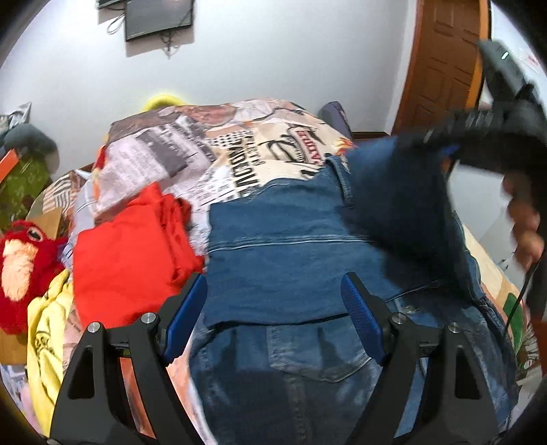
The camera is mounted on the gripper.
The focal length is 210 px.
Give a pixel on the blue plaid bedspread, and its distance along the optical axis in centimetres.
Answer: Not in view.
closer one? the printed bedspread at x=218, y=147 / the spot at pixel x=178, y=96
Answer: The printed bedspread at x=218, y=147.
